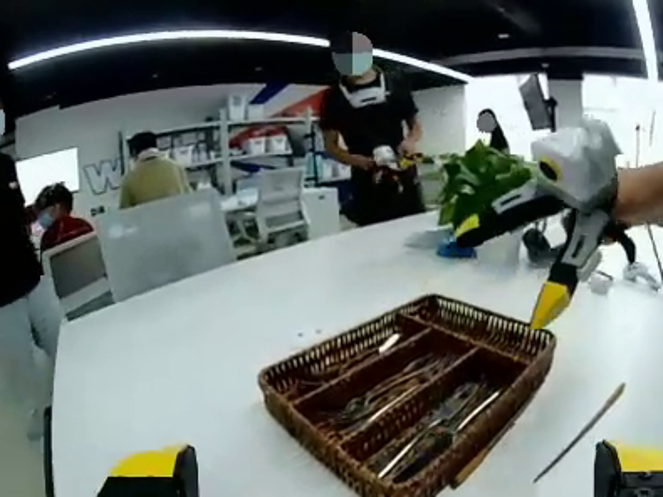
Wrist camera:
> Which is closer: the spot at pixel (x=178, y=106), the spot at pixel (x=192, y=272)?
the spot at pixel (x=192, y=272)
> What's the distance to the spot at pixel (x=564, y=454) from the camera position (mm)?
approximately 275 mm
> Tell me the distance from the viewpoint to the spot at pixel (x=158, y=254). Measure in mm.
approximately 1048 mm
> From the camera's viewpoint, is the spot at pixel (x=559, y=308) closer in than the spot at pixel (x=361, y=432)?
yes
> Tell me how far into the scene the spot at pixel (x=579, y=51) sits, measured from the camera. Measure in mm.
approximately 3288 mm
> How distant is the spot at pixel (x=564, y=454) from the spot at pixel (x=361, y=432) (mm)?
approximately 231 mm
